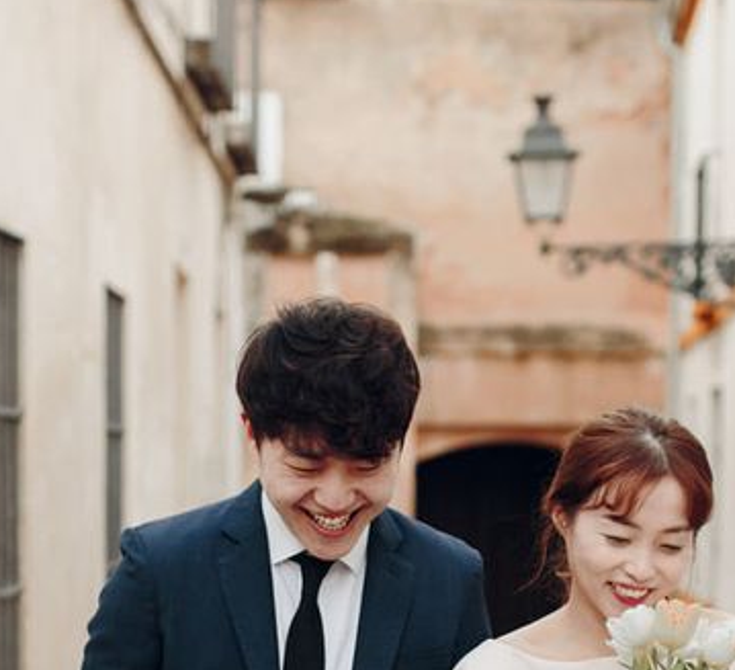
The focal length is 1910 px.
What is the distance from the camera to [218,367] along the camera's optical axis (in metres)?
14.5

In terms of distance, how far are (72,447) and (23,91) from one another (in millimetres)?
1660

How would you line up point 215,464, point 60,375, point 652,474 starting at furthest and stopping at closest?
1. point 215,464
2. point 60,375
3. point 652,474

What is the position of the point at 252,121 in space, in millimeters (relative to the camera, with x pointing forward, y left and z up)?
(14262, 859, 1596)

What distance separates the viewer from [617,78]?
18591mm

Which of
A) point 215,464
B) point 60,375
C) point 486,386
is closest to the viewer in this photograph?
point 60,375

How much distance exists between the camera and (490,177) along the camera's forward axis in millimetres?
18229

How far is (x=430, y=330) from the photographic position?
56.7 ft

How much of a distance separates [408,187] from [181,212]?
6.48m

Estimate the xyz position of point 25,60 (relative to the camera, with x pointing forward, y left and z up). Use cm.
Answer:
(696, 126, 101)

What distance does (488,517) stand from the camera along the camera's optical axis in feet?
64.9

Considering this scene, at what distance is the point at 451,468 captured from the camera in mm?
19966

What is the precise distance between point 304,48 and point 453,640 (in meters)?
15.7

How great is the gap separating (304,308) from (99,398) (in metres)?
5.75

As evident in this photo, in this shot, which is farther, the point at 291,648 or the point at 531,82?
the point at 531,82

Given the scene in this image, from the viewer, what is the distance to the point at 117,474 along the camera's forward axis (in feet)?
32.3

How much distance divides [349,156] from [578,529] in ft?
50.8

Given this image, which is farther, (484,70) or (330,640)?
(484,70)

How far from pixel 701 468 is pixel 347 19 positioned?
1603 centimetres

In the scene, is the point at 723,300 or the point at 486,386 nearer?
the point at 723,300

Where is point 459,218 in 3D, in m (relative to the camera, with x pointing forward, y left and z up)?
(18.15, -0.87, 1.11)

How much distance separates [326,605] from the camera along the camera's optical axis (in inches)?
119

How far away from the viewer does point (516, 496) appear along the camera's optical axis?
19821 mm
